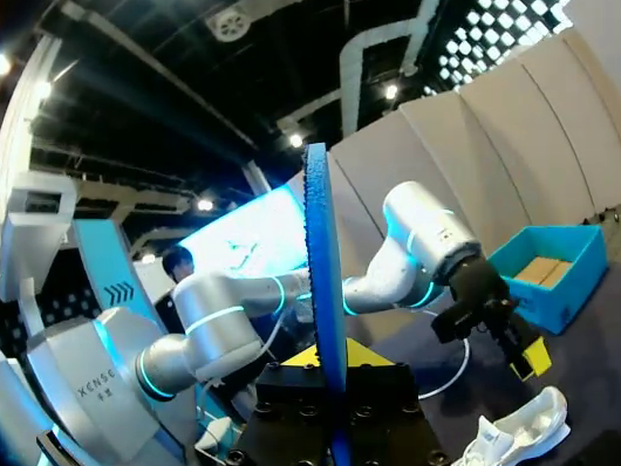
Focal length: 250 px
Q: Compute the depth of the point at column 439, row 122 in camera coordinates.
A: I'd say 1709 millimeters.
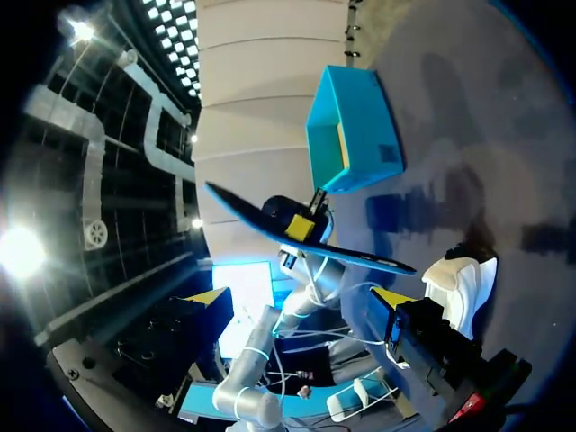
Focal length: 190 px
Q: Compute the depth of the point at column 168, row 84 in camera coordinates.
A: I'd say 2901 millimeters.
